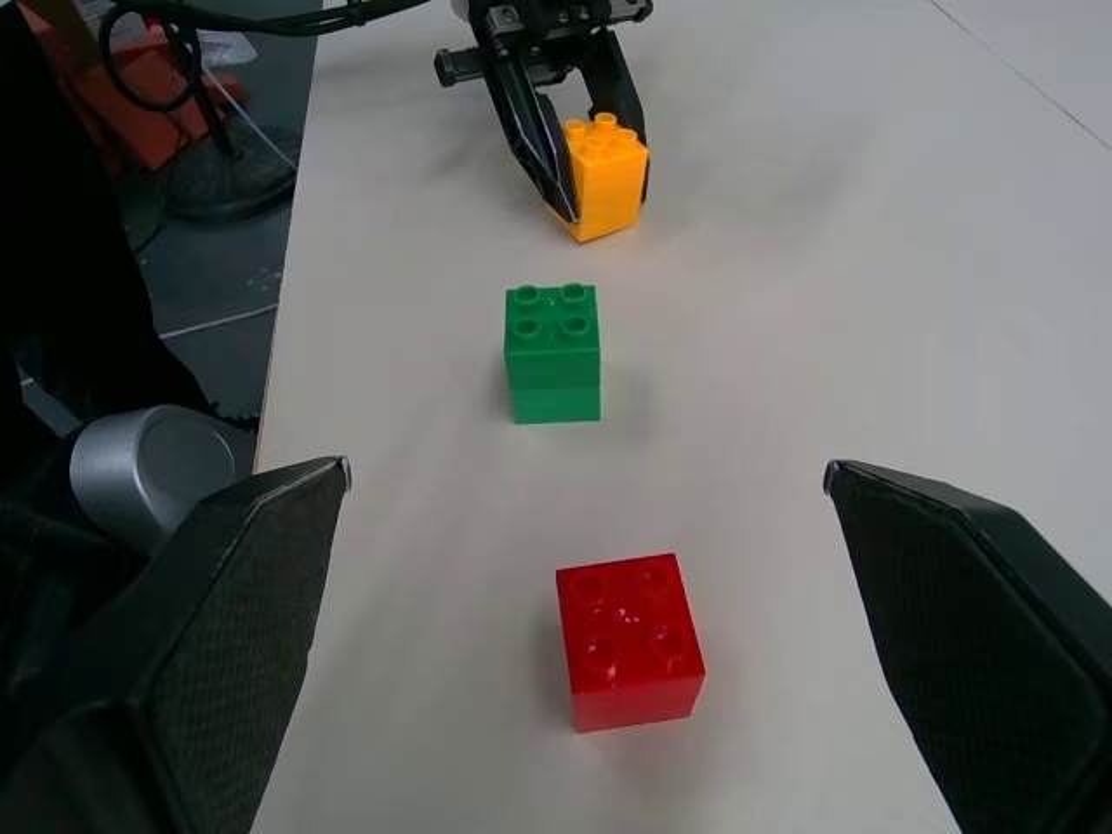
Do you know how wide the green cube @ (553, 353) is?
3.0 cm
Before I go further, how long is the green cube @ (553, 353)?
4.6 cm
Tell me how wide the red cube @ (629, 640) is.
3.0 cm
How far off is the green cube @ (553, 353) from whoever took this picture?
21.3 cm
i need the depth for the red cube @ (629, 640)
15.5 cm
